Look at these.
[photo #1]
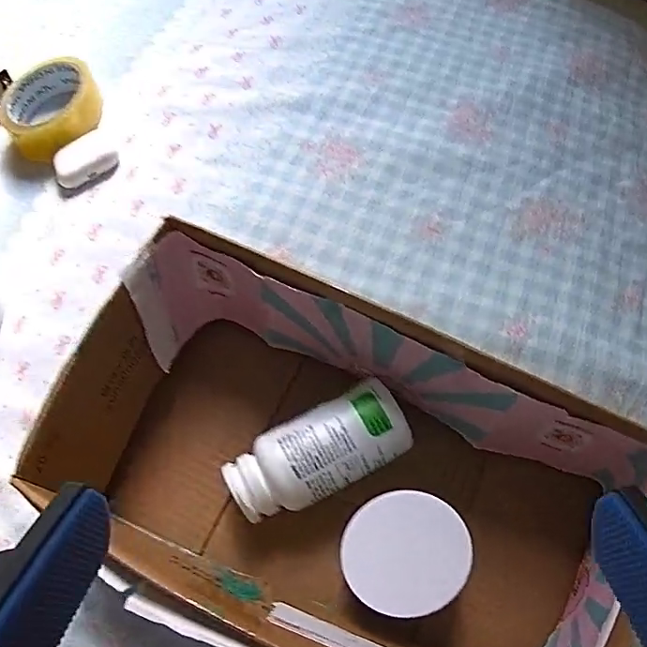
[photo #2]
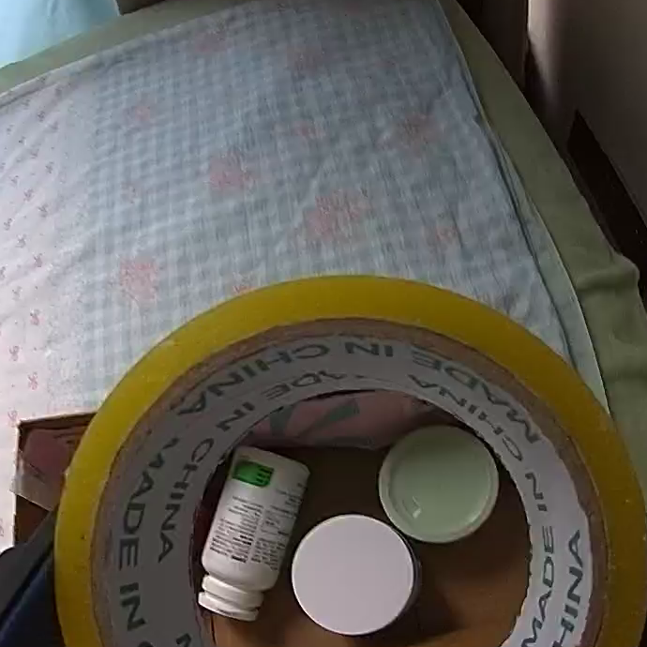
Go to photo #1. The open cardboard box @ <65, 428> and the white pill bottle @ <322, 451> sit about fourteen centimetres from each other.
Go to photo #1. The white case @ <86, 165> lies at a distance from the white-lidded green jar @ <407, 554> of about thirty-nine centimetres.
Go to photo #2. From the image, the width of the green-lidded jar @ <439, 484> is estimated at seven centimetres.
